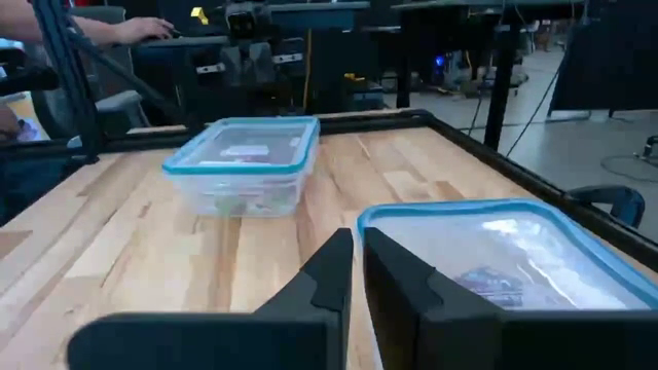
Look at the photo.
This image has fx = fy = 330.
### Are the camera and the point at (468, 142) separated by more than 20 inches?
Yes

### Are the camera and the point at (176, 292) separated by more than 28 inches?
No

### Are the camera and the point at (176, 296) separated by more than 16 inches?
No

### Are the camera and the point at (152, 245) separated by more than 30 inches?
No

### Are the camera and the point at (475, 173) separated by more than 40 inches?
No

